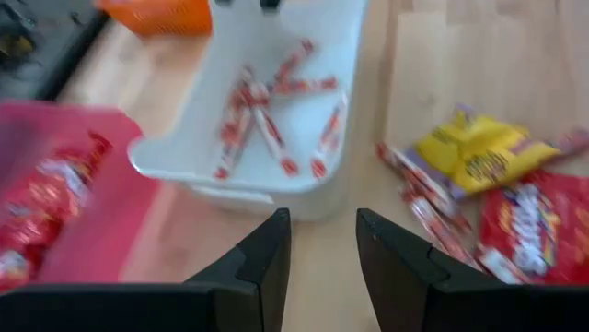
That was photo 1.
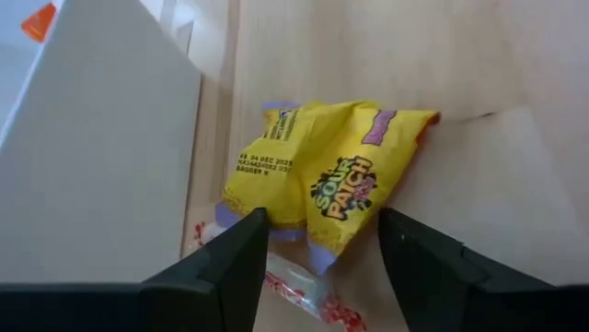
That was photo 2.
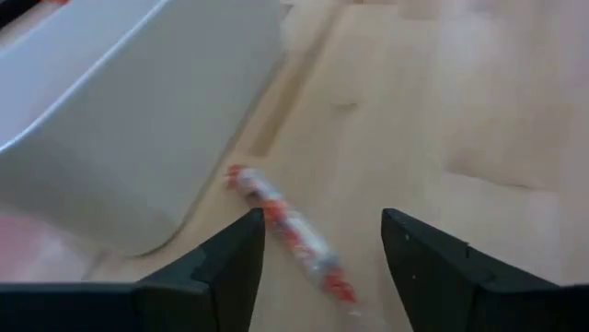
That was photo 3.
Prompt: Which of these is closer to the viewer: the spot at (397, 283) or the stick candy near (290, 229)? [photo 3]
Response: the spot at (397, 283)

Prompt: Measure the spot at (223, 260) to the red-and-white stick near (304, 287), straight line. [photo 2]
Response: about 0.047 m

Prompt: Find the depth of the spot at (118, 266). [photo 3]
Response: about 0.143 m

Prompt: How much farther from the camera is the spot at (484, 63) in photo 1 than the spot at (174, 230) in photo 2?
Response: 0.105 m

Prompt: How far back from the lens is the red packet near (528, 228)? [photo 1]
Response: about 0.182 m

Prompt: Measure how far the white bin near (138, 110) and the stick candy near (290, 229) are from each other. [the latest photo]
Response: about 0.075 m

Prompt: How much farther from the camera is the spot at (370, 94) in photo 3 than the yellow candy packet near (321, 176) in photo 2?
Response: 0.075 m

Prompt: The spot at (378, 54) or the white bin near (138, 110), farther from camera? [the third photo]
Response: the spot at (378, 54)

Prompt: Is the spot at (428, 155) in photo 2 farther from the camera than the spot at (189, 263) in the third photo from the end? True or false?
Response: false

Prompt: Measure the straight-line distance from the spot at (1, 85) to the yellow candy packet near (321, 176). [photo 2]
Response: about 0.230 m

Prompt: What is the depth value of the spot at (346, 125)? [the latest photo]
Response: about 0.169 m

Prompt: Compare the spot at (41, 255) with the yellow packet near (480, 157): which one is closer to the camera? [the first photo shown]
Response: the yellow packet near (480, 157)

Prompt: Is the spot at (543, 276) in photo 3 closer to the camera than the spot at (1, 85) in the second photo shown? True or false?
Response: true

